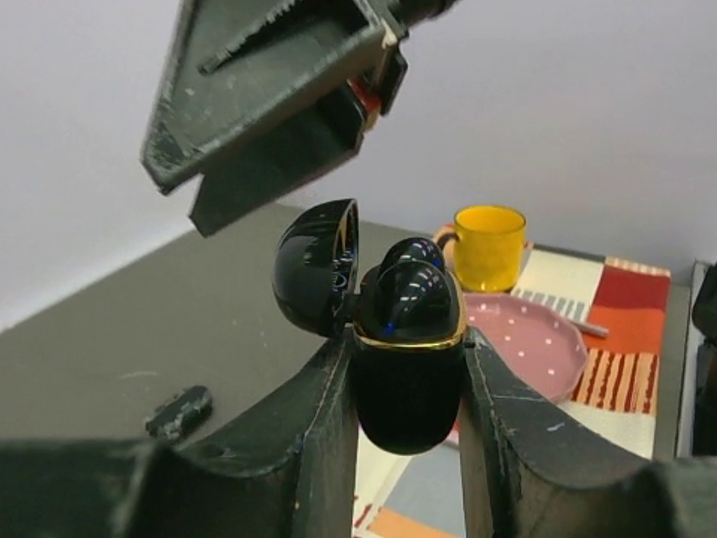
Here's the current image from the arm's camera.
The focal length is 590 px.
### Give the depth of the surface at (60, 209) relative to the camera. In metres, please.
0.759

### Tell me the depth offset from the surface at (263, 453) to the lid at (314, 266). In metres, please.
0.044

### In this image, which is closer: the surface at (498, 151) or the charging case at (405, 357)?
charging case at (405, 357)

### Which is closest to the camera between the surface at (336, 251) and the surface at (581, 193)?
surface at (336, 251)

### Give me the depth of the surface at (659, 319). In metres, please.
0.645

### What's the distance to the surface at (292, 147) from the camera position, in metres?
0.268

